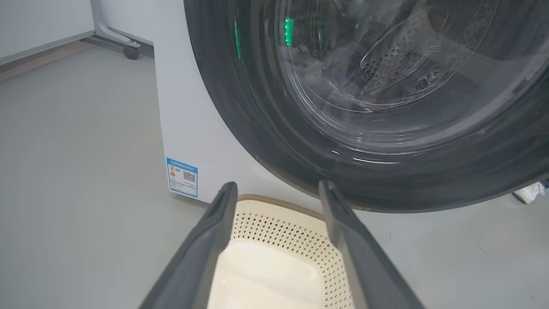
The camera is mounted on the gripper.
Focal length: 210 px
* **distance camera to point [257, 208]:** 0.343 m
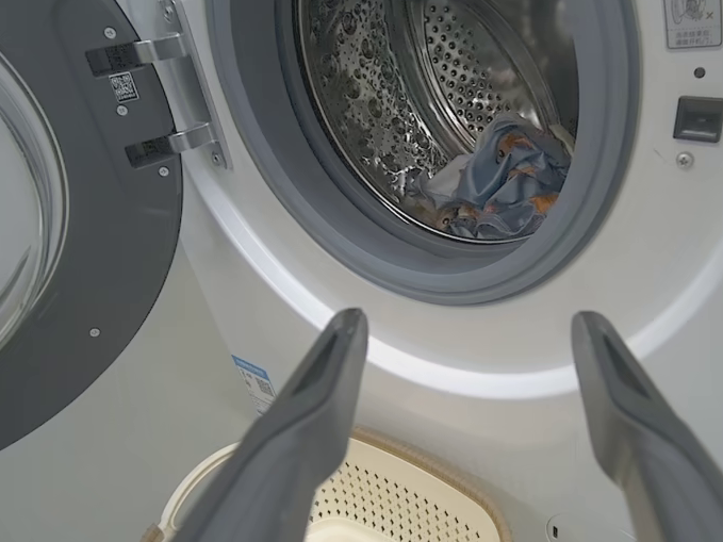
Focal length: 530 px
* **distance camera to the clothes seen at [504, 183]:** 0.456 m
